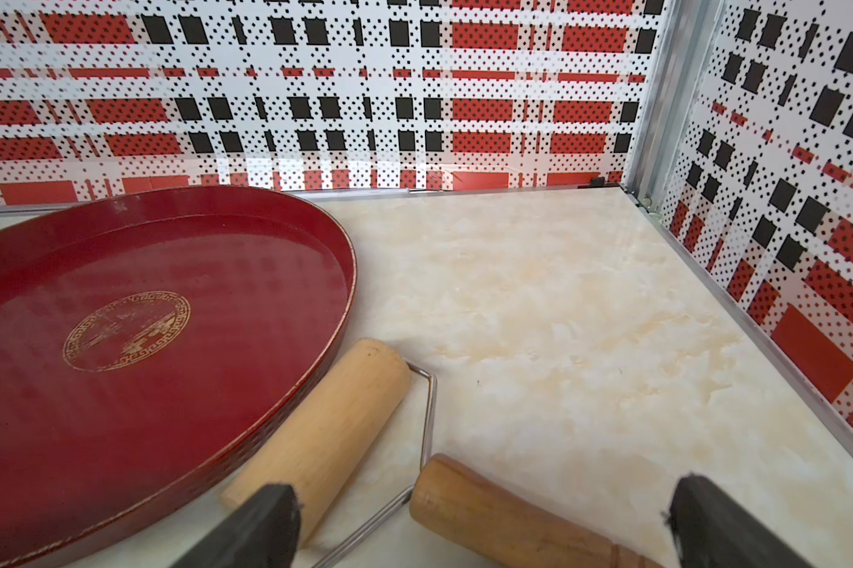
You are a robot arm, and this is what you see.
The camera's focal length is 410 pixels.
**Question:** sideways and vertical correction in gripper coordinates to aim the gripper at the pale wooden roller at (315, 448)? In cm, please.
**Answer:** Left: 7.5 centimeters, then down: 6.0 centimeters

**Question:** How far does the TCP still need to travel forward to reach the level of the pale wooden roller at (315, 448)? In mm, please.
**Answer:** 72 millimeters

